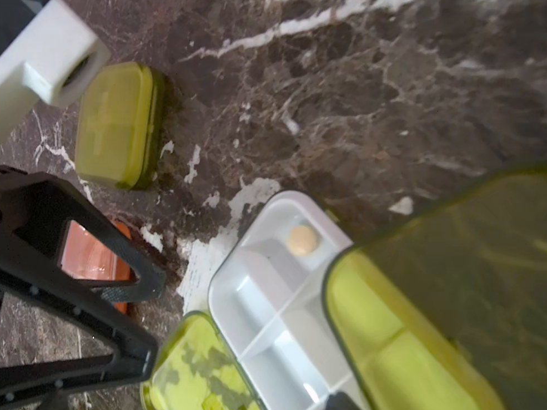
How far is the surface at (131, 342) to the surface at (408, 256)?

Approx. 97 millimetres.

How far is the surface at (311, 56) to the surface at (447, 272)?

Approx. 91 millimetres.

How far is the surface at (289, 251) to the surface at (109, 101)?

Approx. 143 millimetres.

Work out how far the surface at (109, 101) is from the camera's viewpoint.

Approx. 207 millimetres.

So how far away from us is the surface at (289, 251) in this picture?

Approx. 140 millimetres.

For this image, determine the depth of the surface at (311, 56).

Approx. 161 millimetres.

